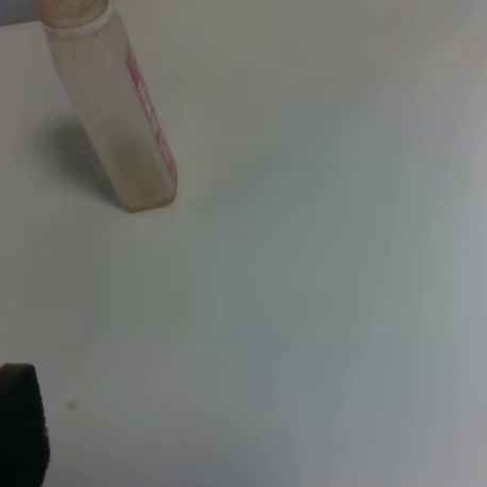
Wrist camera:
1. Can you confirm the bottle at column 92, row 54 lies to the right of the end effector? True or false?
False.
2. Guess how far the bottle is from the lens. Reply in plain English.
The photo places the bottle at a depth of 0.331m.
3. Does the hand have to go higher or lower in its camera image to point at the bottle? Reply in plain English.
For the jaws to point directly at the bottle, the camera frame direction is up.
